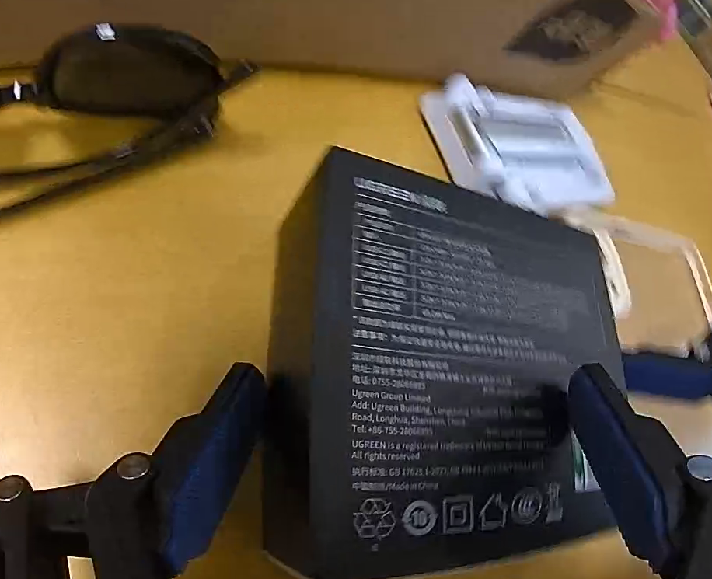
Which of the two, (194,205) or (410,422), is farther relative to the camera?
(194,205)

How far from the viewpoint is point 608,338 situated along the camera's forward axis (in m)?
0.132

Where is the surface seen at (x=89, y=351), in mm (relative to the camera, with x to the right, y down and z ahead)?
(-72, 18, 114)

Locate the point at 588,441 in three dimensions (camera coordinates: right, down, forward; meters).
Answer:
(0.052, 0.036, 0.096)

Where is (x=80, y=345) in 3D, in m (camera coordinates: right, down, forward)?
(-0.074, 0.017, 0.113)

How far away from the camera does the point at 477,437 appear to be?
4.06 inches

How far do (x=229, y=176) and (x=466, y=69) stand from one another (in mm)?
125

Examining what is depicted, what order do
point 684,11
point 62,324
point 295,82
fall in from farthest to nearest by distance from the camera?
point 684,11, point 295,82, point 62,324

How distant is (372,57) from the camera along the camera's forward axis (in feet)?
0.588

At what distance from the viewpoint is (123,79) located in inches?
4.48

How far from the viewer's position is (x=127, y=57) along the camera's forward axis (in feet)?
0.339

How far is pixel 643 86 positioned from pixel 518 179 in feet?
1.011

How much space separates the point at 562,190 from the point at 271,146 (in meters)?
0.134

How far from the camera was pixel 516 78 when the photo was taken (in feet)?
0.724

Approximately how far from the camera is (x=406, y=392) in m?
0.100

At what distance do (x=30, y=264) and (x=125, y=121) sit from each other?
0.057 metres

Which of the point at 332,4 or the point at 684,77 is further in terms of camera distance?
the point at 684,77

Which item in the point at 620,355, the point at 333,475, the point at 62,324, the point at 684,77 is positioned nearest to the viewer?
the point at 333,475

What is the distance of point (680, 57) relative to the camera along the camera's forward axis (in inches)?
20.40

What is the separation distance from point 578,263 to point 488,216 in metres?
0.037

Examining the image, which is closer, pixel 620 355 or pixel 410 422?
pixel 410 422

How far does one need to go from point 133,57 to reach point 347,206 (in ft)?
0.230

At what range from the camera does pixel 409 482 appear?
0.094 m
